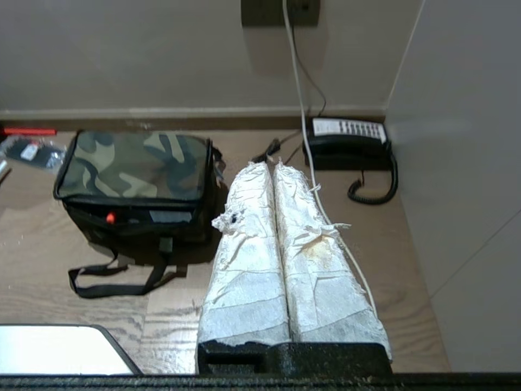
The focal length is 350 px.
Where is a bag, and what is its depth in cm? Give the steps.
Position in the image: (137, 182)
Endpoints: (136, 295), (138, 132)
Apparent size = sqrt((138 - 136)^2 + (295 - 132)^2) = 163 px
Actual size ≈ 36.0 cm
Distance from the camera = focal length * actual size / apparent size = 350 * 36.0 / 163 = 77.3 cm
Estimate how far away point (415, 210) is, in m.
0.80
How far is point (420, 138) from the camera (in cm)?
77.8
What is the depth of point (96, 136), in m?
0.79
